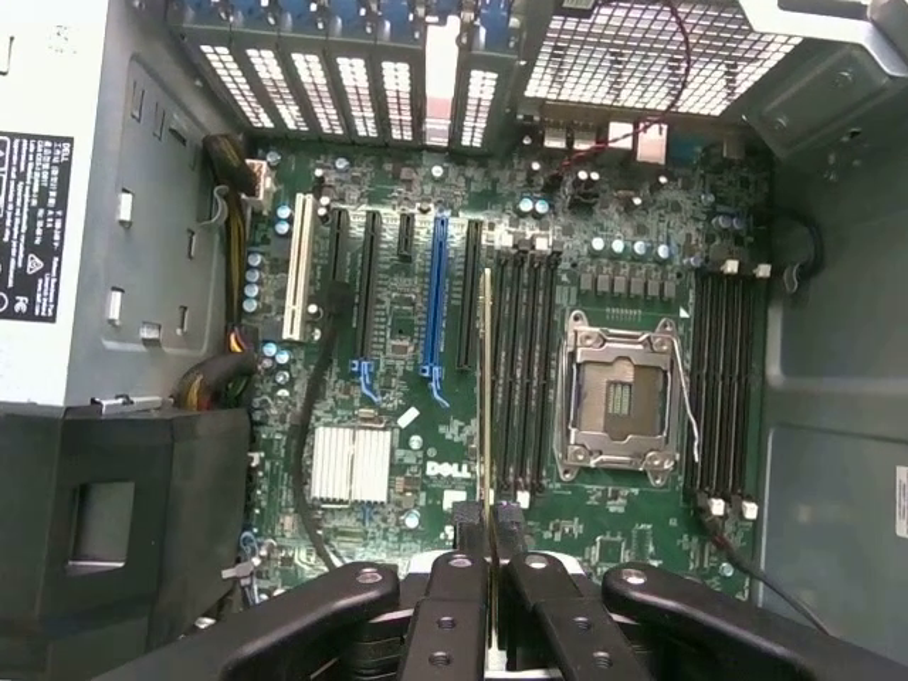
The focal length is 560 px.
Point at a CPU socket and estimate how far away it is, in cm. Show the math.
Pixel: (616, 412)
Opposite edges: (615, 468), (622, 330)
Apparent size = √((622 - 615)² + (468 - 330)²) = 138 px
Real size ≈ 8.3 cm
Depth = focal length × real size / apparent size = 560 × 8.3 / 138 = 33.7 cm
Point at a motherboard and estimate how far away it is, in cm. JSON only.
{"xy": [531, 287], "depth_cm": 34.0}
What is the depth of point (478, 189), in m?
0.344
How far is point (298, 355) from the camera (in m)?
0.334
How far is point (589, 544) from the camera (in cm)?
33.7
